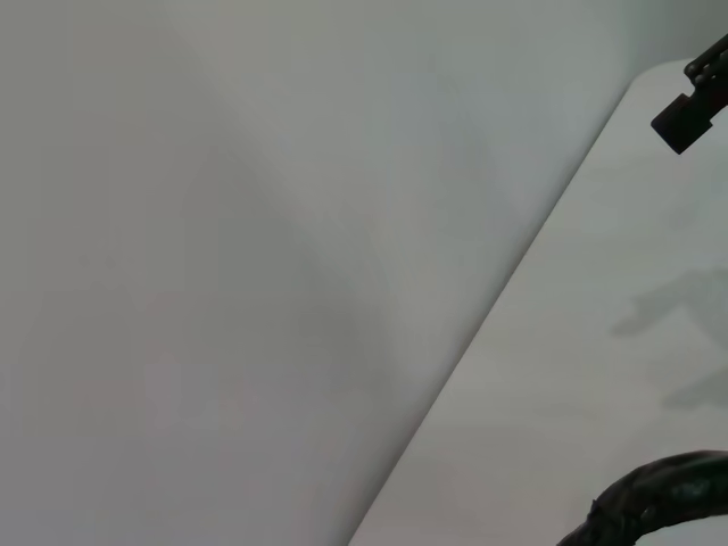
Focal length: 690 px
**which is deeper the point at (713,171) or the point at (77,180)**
the point at (713,171)

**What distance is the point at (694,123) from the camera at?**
about 23.8 cm

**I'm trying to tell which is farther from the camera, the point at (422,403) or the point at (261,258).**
the point at (422,403)

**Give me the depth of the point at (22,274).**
about 26.5 cm

